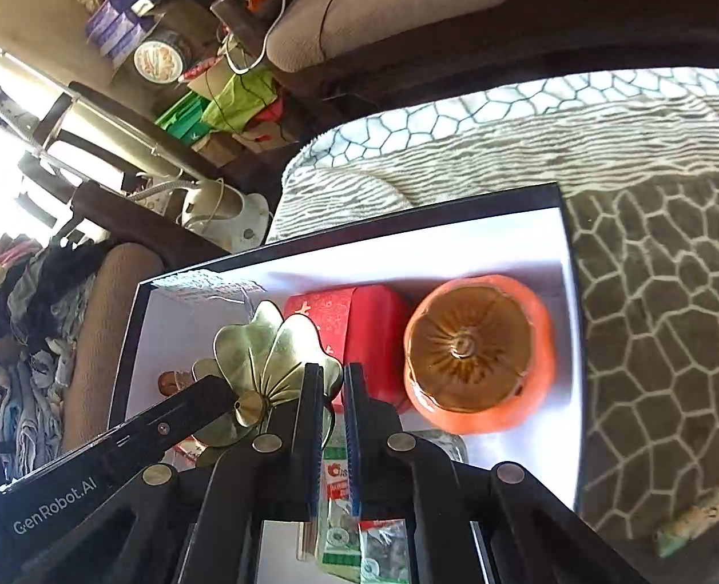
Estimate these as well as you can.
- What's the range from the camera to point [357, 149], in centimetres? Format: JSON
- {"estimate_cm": 33.8}
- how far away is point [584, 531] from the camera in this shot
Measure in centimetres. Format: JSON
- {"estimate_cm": 4.8}
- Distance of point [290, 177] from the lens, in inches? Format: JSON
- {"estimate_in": 14.3}
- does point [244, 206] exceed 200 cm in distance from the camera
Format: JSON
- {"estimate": false}
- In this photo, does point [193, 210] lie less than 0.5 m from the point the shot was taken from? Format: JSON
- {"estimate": false}
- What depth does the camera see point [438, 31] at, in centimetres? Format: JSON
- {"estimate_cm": 61.2}
